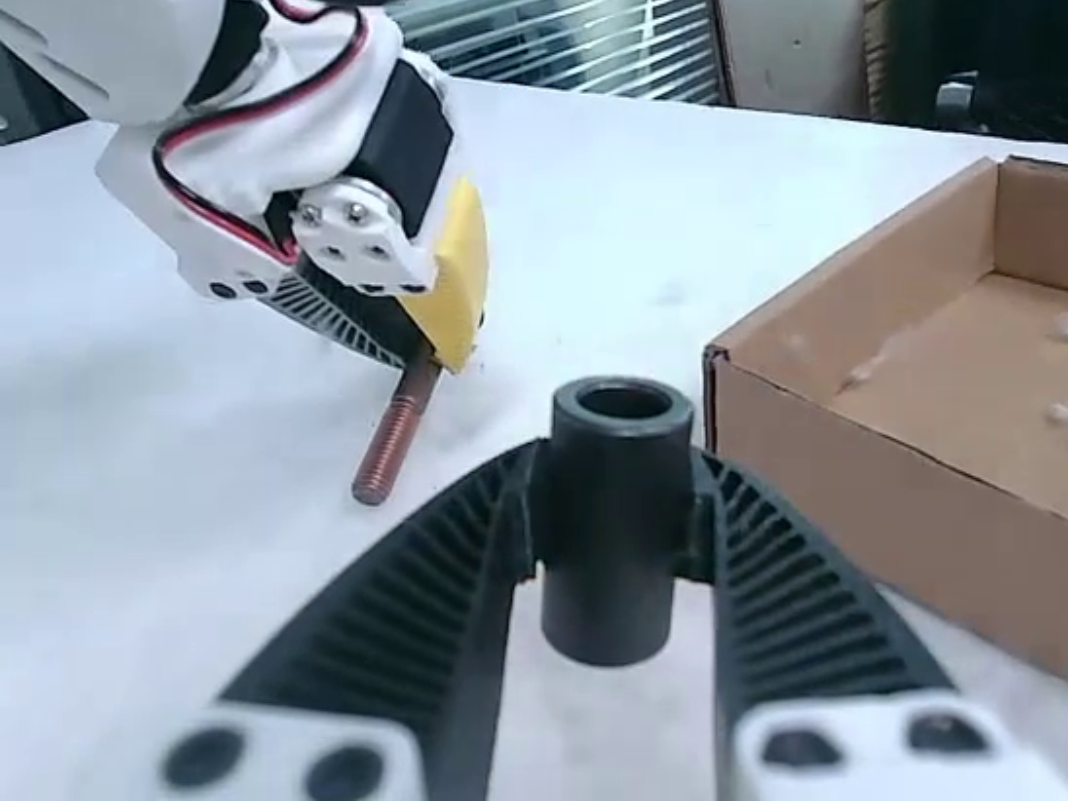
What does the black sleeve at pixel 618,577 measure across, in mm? 22 millimetres
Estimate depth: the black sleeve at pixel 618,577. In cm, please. 12.0 centimetres
